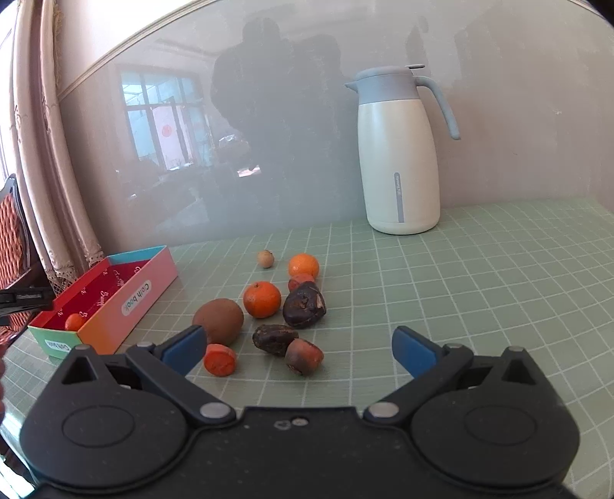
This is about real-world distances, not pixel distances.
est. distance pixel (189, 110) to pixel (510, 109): 66.5 centimetres
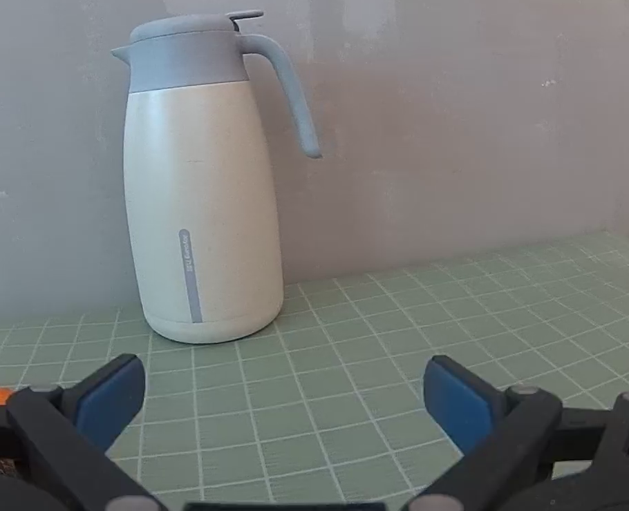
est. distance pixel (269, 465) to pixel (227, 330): 15.2 centimetres
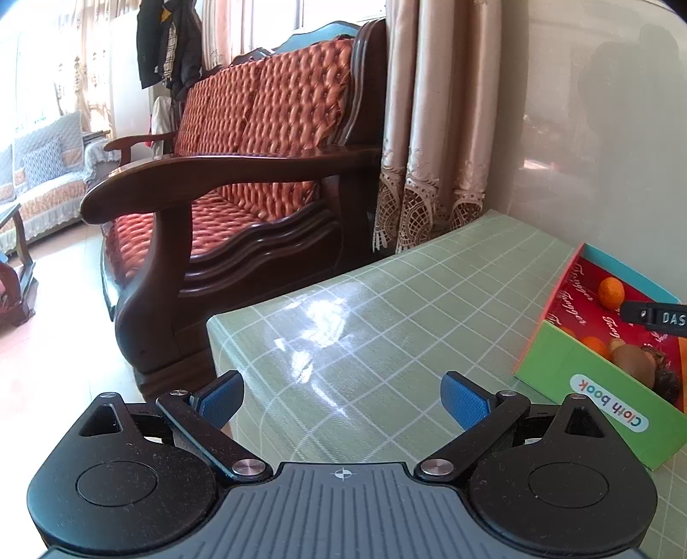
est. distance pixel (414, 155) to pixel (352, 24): 43.7 centimetres
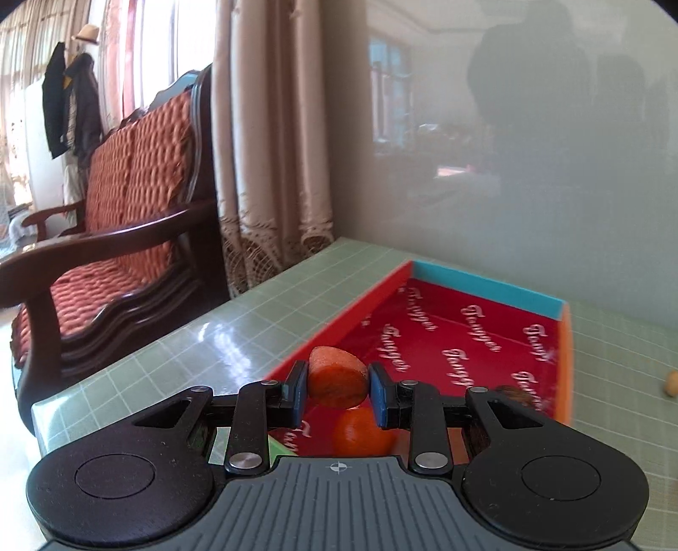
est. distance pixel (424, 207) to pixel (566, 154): 24.8 centimetres
